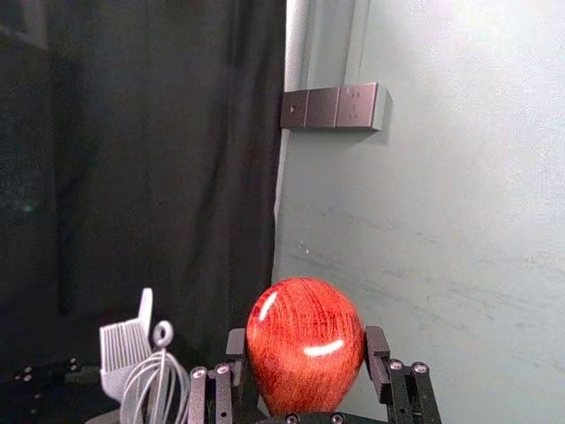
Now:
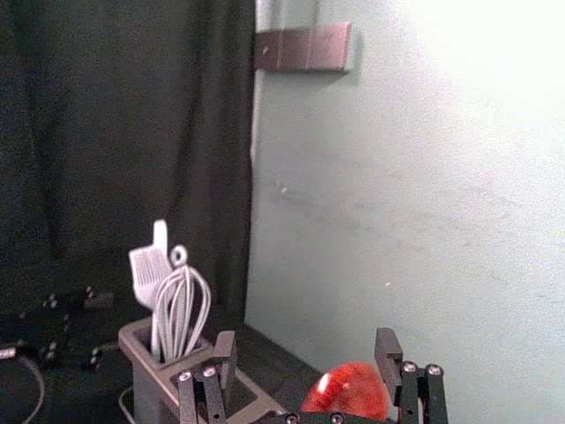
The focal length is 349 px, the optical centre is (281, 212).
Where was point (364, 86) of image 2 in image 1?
[393, 145]
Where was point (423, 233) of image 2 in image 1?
[464, 309]
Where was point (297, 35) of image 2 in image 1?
[324, 94]
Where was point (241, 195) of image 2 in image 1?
[262, 255]
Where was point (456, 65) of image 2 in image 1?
[496, 123]
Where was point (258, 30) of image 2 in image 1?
[286, 89]
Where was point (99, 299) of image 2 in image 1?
[82, 371]
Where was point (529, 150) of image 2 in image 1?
out of view
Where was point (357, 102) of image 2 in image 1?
[387, 161]
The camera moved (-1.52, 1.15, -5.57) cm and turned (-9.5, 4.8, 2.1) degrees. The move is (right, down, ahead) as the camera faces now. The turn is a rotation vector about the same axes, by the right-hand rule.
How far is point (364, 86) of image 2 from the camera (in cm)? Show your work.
Match in image 1: (393, 145)
Lens distortion: small
Without the rotation = (393, 145) rotated by (9.5, -4.8, -2.1) degrees = (362, 81)
Disparity in y = 81 - 86 = -5 px, too small to triangulate
Depth by eye ≈ 73.6 cm
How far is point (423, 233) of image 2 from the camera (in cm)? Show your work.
Match in image 1: (464, 309)
Lens distortion: small
Without the rotation = (464, 309) rotated by (9.5, -4.8, -2.1) degrees = (426, 241)
Disparity in y = 241 - 233 = 8 px, too small to triangulate
Depth by eye ≈ 70.3 cm
